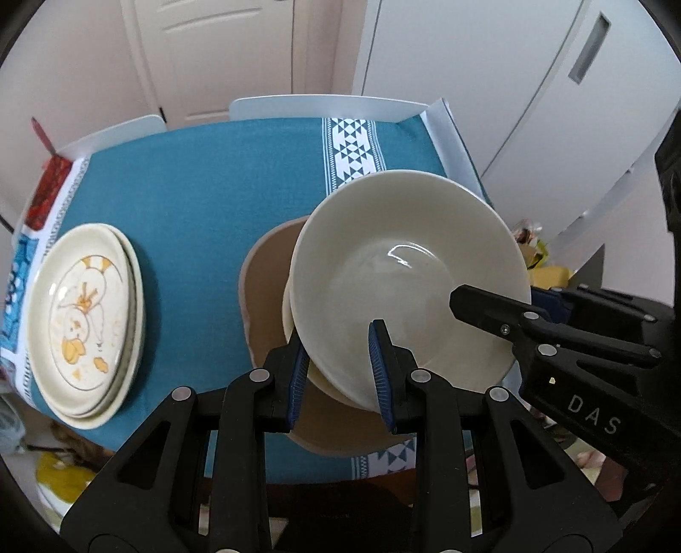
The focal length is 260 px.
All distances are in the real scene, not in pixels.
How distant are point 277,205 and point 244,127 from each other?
0.511 feet

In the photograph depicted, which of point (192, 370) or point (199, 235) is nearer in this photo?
point (192, 370)

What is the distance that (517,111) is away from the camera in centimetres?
36.6

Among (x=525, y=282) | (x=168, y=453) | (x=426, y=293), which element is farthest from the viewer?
(x=426, y=293)

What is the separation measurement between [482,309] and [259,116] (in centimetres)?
34.8

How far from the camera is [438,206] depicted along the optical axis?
0.14 meters

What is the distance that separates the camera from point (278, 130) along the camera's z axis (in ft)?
1.02

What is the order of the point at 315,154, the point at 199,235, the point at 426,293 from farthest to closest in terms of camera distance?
the point at 315,154 > the point at 199,235 > the point at 426,293

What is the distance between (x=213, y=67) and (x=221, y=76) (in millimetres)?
72

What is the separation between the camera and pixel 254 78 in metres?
0.97

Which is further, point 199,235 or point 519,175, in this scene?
point 519,175

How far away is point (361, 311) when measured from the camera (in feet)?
0.48

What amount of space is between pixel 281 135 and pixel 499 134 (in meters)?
0.46

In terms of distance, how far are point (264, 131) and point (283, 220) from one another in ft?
0.51

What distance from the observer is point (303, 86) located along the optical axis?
3.446 feet

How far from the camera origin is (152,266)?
0.21 m

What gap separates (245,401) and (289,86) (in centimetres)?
138.0

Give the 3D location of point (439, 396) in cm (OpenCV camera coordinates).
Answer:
(2.9, 3.6, 6.4)

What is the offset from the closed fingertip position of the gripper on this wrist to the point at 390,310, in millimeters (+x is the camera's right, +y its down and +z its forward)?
(30, -11, 17)

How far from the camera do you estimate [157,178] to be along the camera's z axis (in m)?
0.26

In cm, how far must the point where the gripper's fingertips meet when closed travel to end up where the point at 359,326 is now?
1.7

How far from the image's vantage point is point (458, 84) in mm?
351

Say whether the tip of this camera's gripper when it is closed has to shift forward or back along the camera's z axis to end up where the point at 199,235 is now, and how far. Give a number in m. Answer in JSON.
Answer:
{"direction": "forward", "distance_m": 0.104}

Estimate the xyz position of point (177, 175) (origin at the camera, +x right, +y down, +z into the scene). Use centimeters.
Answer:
(-20.0, -11.7, 26.4)

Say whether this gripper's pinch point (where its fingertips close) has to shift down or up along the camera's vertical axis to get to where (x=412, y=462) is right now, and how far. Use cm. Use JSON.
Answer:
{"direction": "down", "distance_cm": 12.6}

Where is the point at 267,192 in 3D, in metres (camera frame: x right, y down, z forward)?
(-0.076, -0.083, 0.265)

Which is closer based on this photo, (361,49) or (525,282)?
(525,282)
